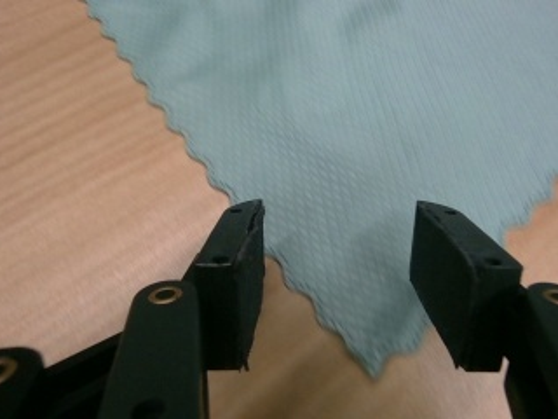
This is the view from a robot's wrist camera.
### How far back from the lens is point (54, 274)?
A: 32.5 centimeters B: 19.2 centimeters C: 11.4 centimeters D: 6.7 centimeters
C

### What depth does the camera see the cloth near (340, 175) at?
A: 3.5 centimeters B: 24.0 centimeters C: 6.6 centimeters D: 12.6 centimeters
D

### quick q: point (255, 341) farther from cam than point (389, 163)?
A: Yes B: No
B

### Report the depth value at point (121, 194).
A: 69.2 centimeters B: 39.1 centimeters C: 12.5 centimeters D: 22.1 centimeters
C

